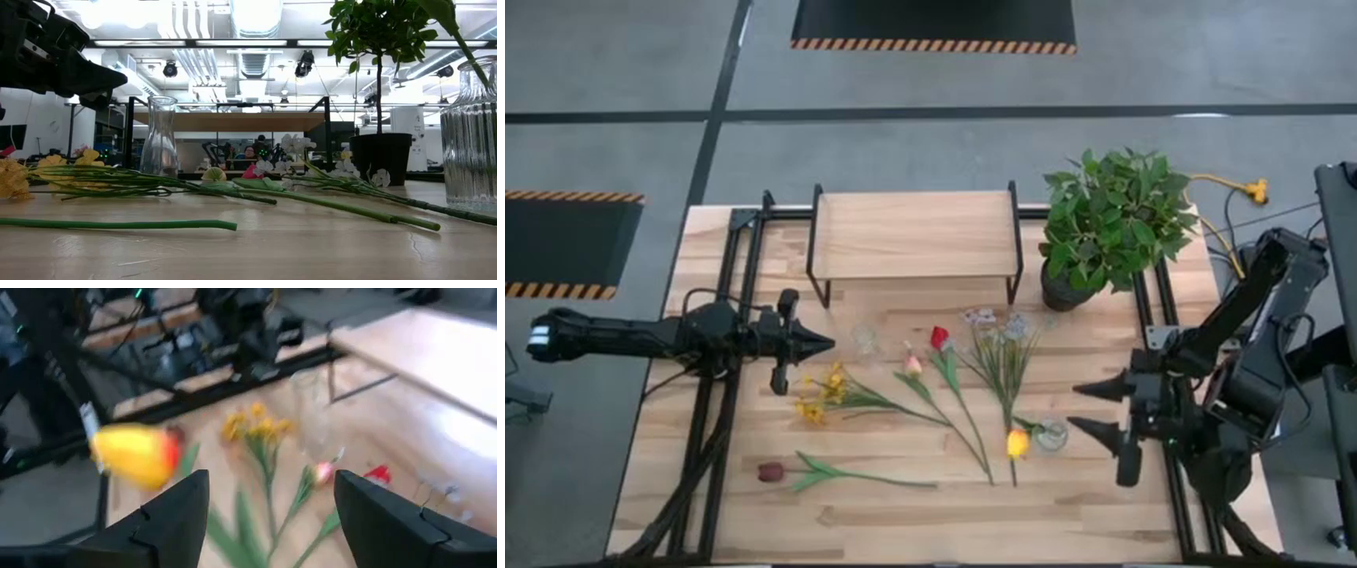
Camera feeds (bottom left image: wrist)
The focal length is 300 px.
Guess how far the surface at x=414, y=296 is from the lens. Measure in meters. Answer in JSON.
Answer: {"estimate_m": 3.27}
Which one is more distant from the lens: the surface at x=79, y=478 or the surface at x=265, y=567? Answer in JSON.
Answer: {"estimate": "surface at x=79, y=478"}
The surface at x=420, y=288 — depth in meters? Answer in JSON.
Answer: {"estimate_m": 3.20}
depth from camera for the surface at x=58, y=539
Measure in meters. Answer in JSON.
Answer: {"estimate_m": 1.60}
Tell me how far into the scene the surface at x=235, y=343 sits, measured from the camera. Measure in meters. Answer in JSON.
Answer: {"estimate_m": 0.55}
Based on this photo, what's the distance between the surface at x=420, y=288 and the surface at x=414, y=296 in meters? Answer in JSON.
Answer: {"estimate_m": 0.09}
